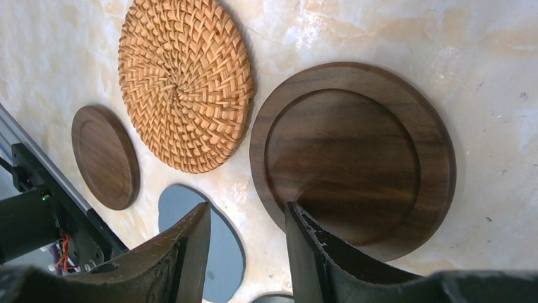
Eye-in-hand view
Forward distance along the gripper's pointing direction, fingertips to the woven coaster @ 184,64?
A: 271 mm B: 139 mm C: 71 mm
C
Is the gripper pointing at the woven coaster @ 184,64 tightly enough, meaning within 20 mm?
A: No B: Yes
A
